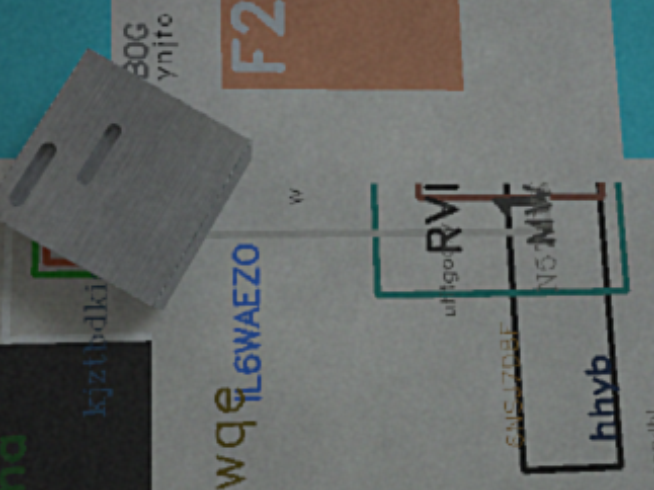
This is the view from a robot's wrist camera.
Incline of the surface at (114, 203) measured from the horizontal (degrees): 0
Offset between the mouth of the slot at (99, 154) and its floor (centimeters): 0.5
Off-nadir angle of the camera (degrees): 11
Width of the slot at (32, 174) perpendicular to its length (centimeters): 0.6
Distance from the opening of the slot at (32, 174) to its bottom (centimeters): 0.6
